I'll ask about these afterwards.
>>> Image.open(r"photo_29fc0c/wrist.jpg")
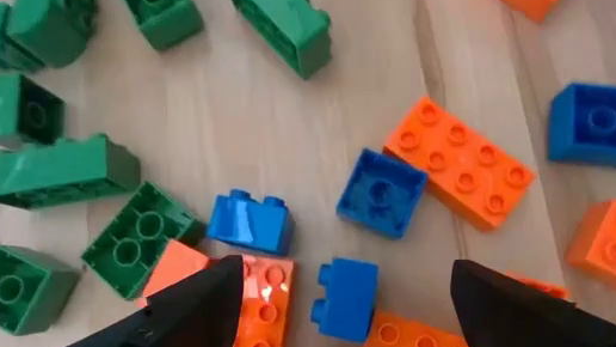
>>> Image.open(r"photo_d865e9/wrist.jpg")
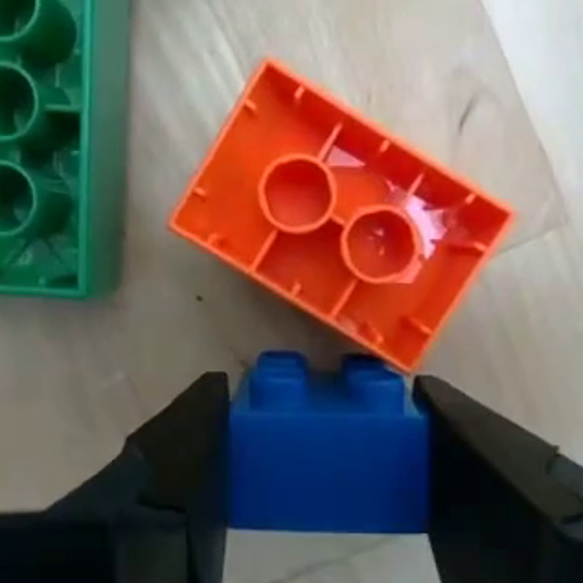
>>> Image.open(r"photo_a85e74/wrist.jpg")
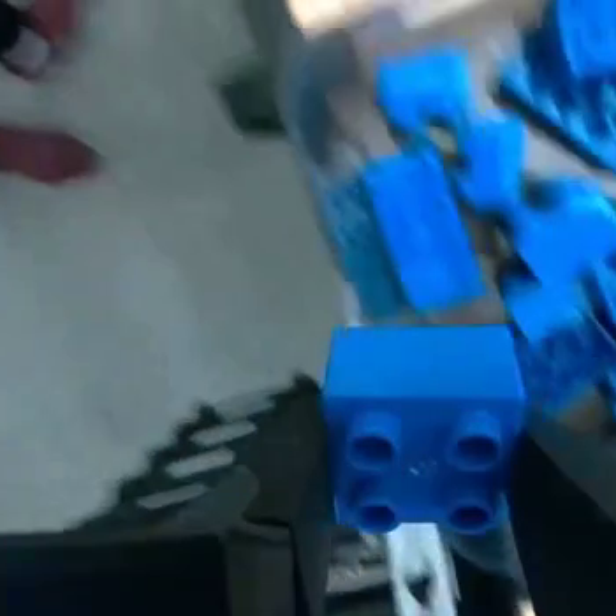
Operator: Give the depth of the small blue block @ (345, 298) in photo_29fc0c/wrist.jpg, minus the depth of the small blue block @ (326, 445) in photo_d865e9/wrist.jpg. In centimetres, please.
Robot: 7.3 cm.
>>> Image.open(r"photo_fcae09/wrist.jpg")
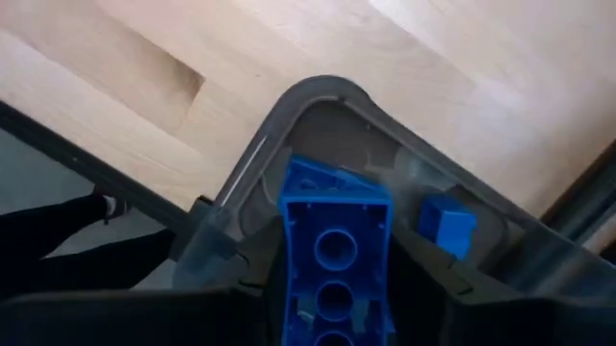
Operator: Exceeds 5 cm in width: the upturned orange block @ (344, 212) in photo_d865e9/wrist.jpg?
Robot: Nope.
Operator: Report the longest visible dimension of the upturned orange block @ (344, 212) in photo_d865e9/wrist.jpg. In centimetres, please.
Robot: About 4.6 cm.
